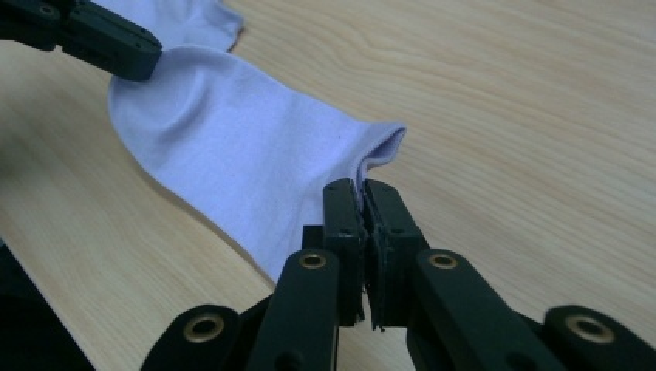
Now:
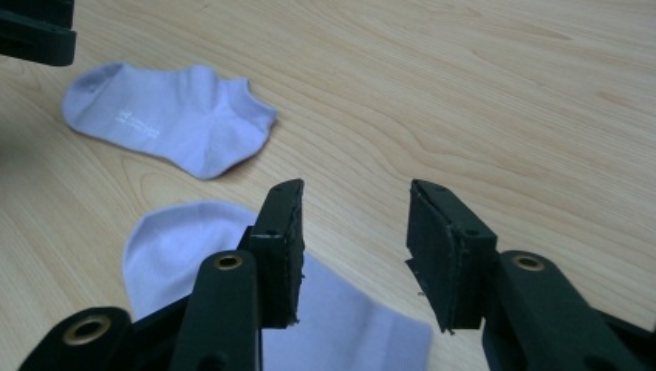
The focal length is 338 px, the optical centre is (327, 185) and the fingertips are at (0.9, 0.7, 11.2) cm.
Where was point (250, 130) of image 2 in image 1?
[220, 35]
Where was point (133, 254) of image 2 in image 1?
[119, 105]
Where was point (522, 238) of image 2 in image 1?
[442, 112]
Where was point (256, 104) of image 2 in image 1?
[225, 12]
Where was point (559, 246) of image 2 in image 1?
[472, 117]
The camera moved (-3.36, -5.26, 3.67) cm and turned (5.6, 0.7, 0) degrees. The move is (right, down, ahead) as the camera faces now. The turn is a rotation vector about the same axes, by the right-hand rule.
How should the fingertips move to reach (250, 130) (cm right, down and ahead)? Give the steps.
Same point in image 1: (220, 35)
Lens distortion: small
Corrected for the turn = (220, 35) rotated by (-5.6, -0.7, 0) degrees = (220, 73)
Disparity in y = 73 - 130 = -57 px
Pixels from centre = 73 - 185 = -112 px
Depth = (focal length * move down - pixels from centre * move ahead) / disparity = (338 * (-5.26) - (-112) * 3.67) / (-57) = (-1777.88 - (-411.04)) / (-57) = -1366.84 / (-57) = 24.0 cm
Right of the camera = (x - centre x) * depth / focal length = (250 - 327) * 24.0 / 338 = -5.5 cm
Down from the camera = (y - centre y) * depth / focal length = (130 - 185) * 24.0 / 338 = -3.9 cm
Offset = (right, down, depth) - fingertips = (-5.5, -3.9, 24.0) - (0.9, 0.7, 11.2) = (-6.4, -4.6, 12.8) cm
Between the fingers? no
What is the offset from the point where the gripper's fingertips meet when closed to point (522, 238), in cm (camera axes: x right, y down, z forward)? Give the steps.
Same point in image 1: (442, 112)
Lens distortion: small
Corrected for the turn = (442, 112) rotated by (-5.6, -0.7, 0) degrees = (436, 146)
Disparity in y = 146 - 238 = -92 px
Pixels from centre = 146 - 185 = -39 px
Depth = (focal length * move down - pixels from centre * move ahead) / disparity = (338 * (-5.26) - (-39) * 3.67) / (-92) = (-1777.88 - (-143.13)) / (-92) = -1634.75 / (-92) = 17.8 cm
Right of the camera ≈ 10.4 cm
Down from the camera ≈ 2.9 cm
Offset = (right, down, depth) - fingertips = (10.4, 2.9, 17.8) - (0.9, 0.7, 11.2) = (9.5, 2.2, 6.6) cm
Between the fingers? no
